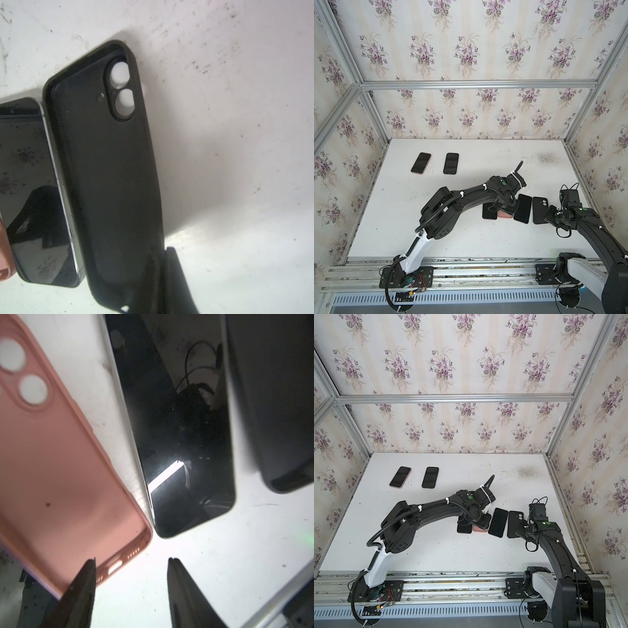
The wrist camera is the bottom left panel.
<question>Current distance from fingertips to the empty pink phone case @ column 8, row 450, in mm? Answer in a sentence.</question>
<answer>The straight-line distance between the gripper tips and the empty pink phone case @ column 8, row 450 is 92 mm.</answer>
